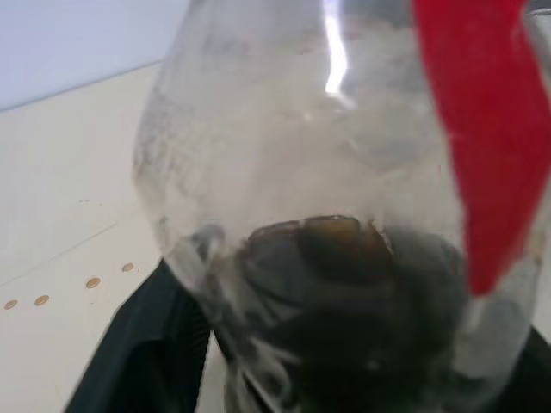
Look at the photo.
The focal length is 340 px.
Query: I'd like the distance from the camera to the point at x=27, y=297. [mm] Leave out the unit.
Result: 183
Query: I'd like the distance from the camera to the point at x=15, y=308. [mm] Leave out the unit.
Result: 178
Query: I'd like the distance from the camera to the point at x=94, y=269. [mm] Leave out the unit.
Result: 192
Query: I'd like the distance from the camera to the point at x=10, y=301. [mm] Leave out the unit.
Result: 182
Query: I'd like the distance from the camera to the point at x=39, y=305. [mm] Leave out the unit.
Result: 177
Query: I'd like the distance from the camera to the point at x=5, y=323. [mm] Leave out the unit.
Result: 170
